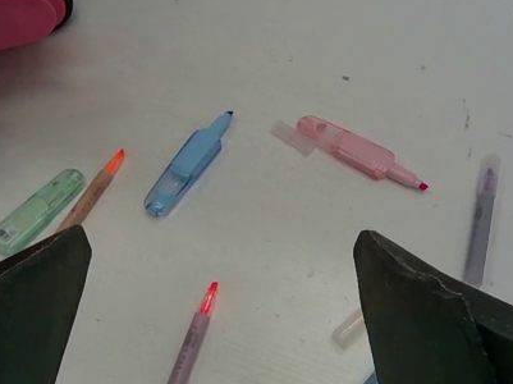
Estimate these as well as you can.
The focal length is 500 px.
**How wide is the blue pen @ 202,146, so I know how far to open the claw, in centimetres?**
2.6 cm.

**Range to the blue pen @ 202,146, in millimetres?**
410 mm.

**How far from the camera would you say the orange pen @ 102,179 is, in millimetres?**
404 mm.

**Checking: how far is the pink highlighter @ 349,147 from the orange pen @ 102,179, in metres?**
0.201 m.

